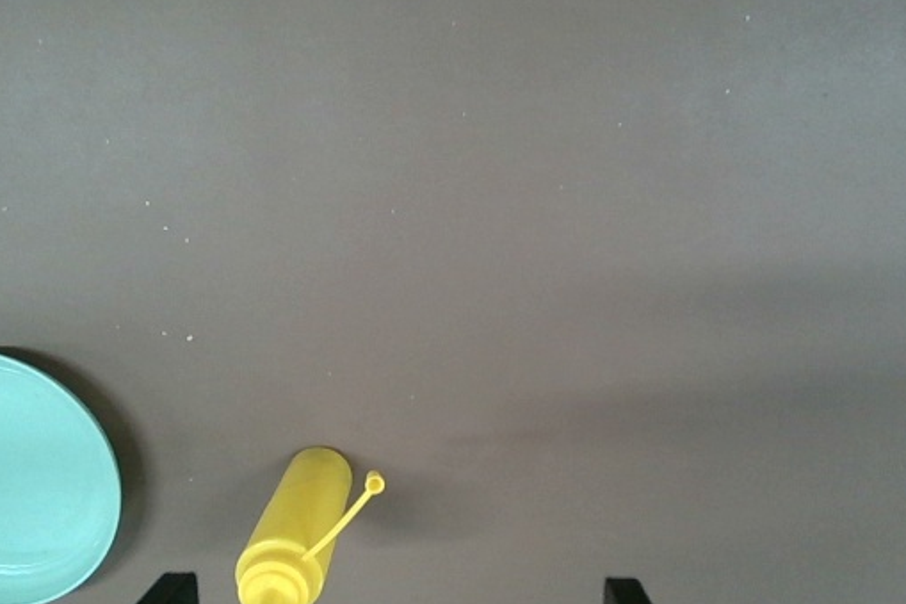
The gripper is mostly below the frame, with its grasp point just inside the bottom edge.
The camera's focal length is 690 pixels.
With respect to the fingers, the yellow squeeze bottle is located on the left.
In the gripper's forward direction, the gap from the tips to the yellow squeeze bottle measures 7.7 inches.
